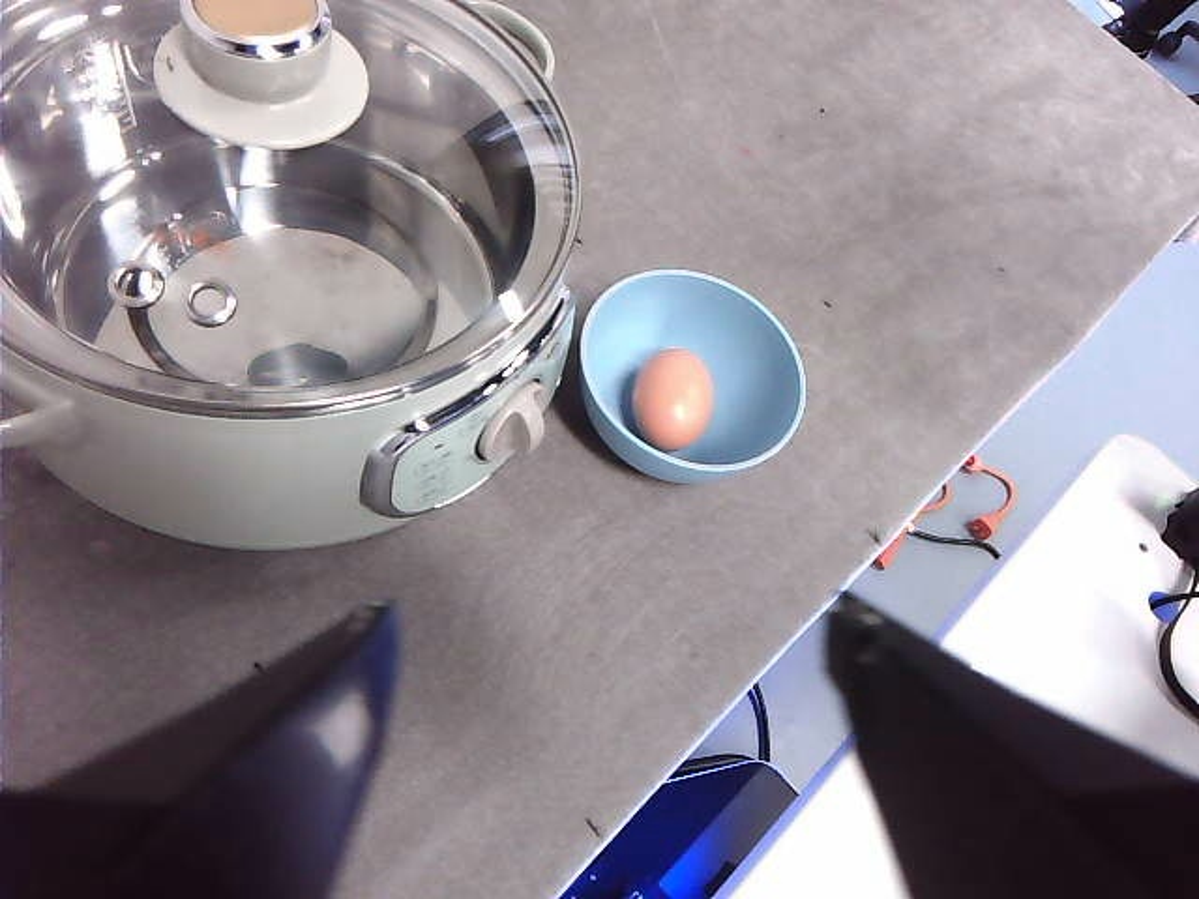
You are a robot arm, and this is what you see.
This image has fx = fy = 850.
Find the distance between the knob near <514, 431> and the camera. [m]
It's roughly 0.339 metres from the lens.
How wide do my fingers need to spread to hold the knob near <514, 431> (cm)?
Looks like 3.5 centimetres.
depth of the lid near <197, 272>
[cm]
It's 40.2 centimetres away.
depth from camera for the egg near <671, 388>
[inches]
The camera is 17.5 inches from the egg near <671, 388>.
